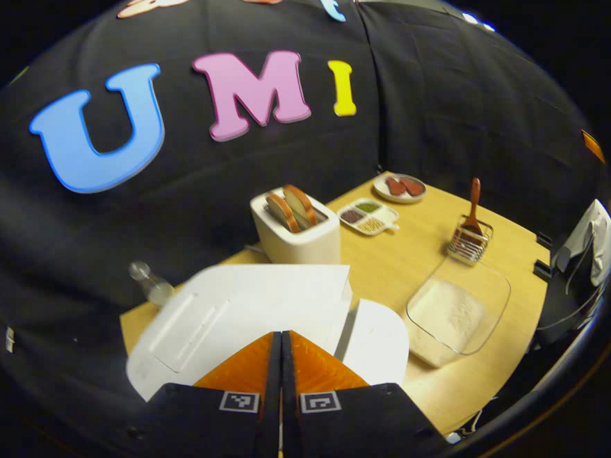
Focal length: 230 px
between the wooden table at 388,267 and the plate at 400,187 which is further from camera Answer: the plate
In this picture, how far from the camera is the white toaster at 299,227? Use m. Answer: approx. 0.449 m
Give an estimate of the distance between the point at 182,143 and the plate at 400,187. Use m. Answer: approx. 0.755 m
